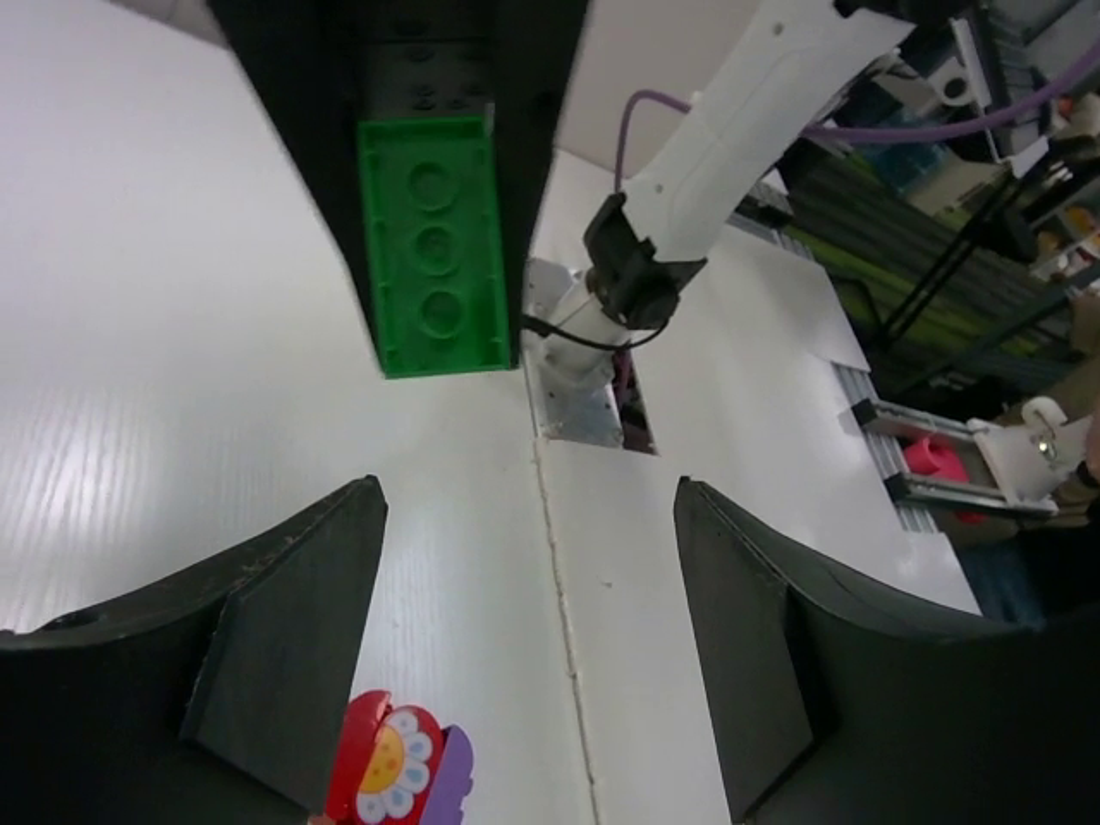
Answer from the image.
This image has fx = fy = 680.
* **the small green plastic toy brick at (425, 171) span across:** 3.3 centimetres
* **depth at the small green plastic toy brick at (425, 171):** 17.0 centimetres
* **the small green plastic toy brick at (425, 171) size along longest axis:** 6.3 centimetres
